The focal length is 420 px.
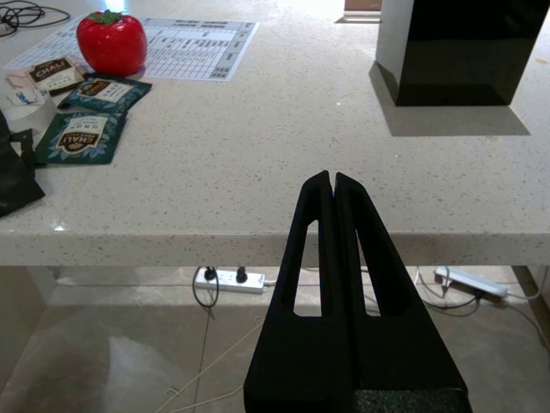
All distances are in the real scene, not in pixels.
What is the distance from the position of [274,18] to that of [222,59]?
0.18 meters

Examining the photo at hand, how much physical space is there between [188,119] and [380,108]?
0.21 m

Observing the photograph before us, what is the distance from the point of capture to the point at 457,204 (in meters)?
0.34

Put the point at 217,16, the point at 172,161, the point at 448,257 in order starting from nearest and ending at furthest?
the point at 448,257
the point at 172,161
the point at 217,16

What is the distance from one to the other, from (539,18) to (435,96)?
0.12 metres

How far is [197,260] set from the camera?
0.34 m

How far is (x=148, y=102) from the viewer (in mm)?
480

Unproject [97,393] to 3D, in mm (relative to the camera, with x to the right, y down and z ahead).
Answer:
(-484, 510, 1165)

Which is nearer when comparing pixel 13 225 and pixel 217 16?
pixel 13 225

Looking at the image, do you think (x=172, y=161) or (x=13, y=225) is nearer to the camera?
(x=13, y=225)

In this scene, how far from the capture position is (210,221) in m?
0.33

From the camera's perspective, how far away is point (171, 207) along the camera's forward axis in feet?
1.13

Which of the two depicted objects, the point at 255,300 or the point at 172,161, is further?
the point at 255,300

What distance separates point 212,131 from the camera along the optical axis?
43.2cm

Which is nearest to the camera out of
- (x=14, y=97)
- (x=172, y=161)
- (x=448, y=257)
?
(x=448, y=257)

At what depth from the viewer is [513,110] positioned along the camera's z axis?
0.46 m

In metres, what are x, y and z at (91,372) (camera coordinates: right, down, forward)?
(-0.516, 0.469, 1.205)

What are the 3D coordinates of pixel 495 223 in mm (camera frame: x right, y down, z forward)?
(176, 13, 323)

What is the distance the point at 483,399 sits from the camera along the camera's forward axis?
1079 mm

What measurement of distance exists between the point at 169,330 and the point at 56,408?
0.34m

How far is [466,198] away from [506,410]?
39.35 inches

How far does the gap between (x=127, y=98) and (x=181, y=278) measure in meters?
1.02

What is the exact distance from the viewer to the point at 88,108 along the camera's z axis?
45.6cm
